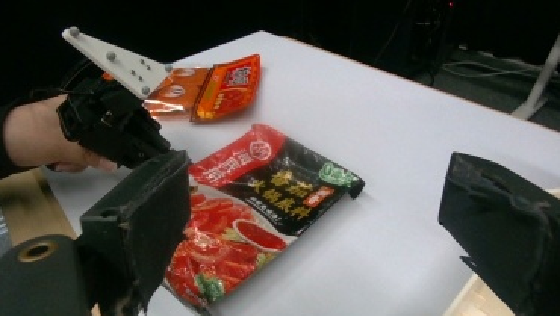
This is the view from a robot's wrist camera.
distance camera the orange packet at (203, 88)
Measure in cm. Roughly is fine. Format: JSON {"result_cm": 51}
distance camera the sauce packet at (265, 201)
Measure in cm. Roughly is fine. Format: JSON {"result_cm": 32}
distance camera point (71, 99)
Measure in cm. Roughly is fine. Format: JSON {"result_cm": 28}
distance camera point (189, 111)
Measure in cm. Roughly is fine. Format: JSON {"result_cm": 47}
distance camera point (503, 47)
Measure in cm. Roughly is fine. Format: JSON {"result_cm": 191}
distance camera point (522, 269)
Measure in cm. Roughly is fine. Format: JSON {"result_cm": 7}
